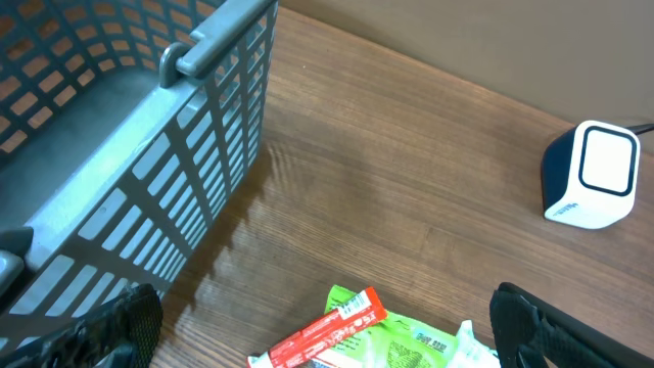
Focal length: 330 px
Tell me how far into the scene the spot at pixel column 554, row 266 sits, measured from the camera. Around 0.434 meters
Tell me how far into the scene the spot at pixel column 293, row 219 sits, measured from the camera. Around 0.414 meters
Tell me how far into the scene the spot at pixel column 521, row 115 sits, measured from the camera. Around 0.541 meters
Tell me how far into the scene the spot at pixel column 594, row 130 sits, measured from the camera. Around 0.427 meters
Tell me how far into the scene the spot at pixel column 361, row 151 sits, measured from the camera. Around 0.469 meters
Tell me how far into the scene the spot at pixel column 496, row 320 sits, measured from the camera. Around 0.093 meters
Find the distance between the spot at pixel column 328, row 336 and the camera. Around 0.333 meters
